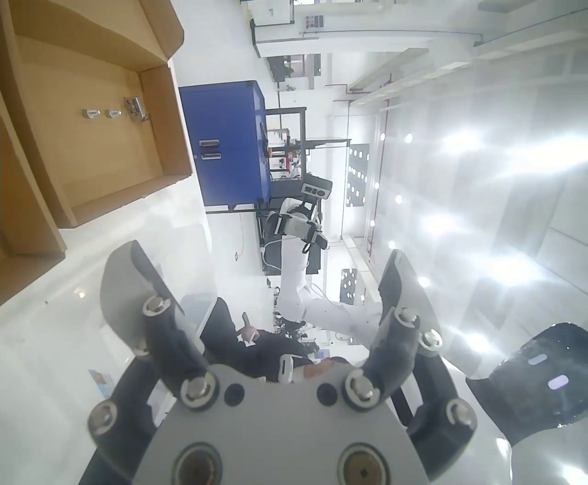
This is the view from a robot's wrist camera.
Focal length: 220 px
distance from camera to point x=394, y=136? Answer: 6.784 m.
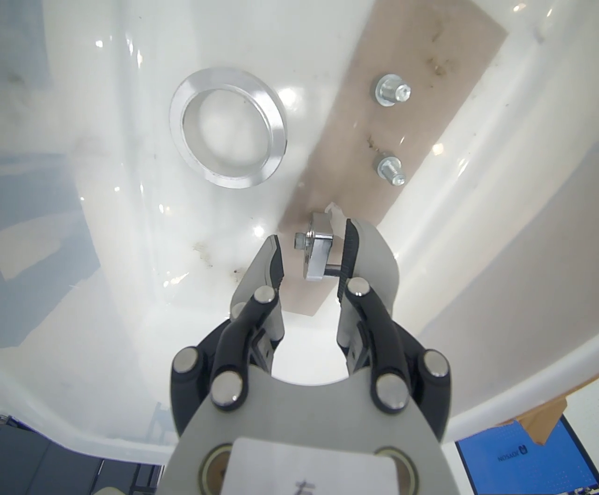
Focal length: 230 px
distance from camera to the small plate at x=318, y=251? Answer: 0.120 m.
